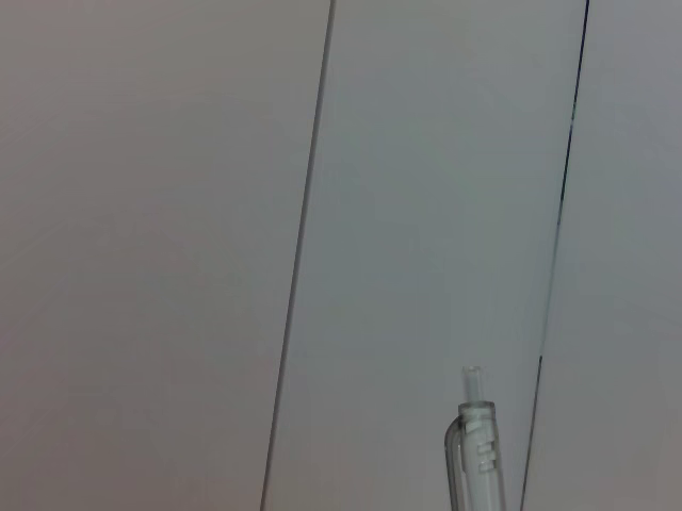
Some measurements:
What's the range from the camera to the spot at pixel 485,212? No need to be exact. That's 56 cm.
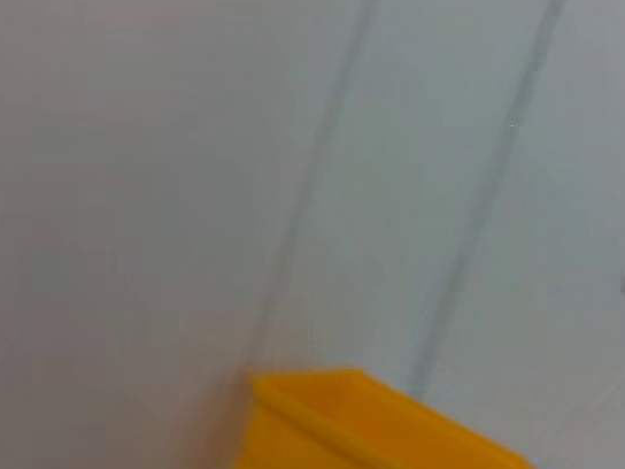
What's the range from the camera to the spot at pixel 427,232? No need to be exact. That's 74 cm.
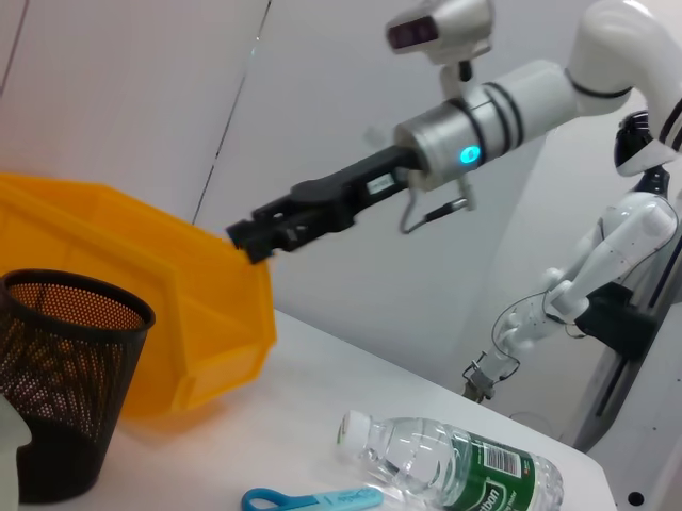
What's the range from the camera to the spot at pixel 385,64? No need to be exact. That's 85 cm.
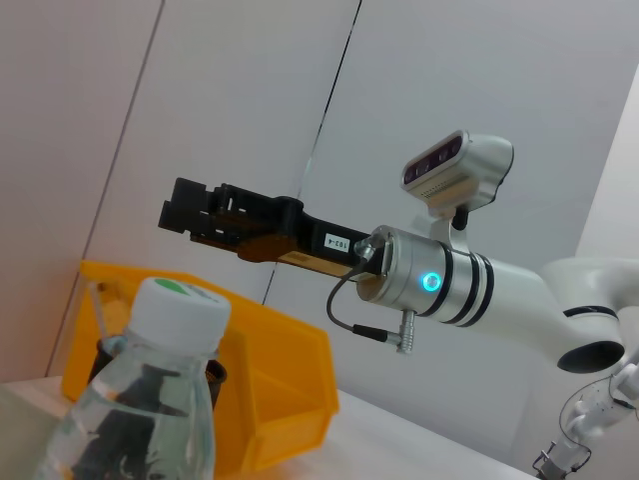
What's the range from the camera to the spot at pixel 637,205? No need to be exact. That's 224 cm.
